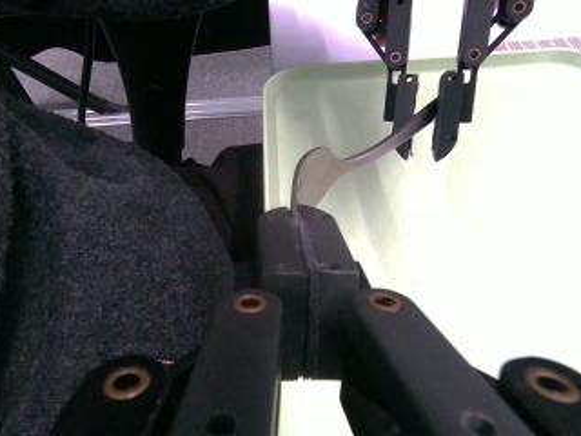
depth of the dark sleeve @ (4, 226)
Measure in mm. No need to be exact. Reply in plain English.
About 160 mm.
depth of pixel (442, 144)
Measure in mm. No need to be exact. Reply in plain English.
About 194 mm.
depth of pixel (173, 86)
Measure in mm. No need to be exact. Reply in plain English.
About 424 mm.
depth of pixel (231, 307)
Measure in mm. No need to be exact. Reply in plain English.
About 72 mm.
depth of pixel (336, 191)
Measure in mm. No need to be exact. Reply in plain English.
About 261 mm.
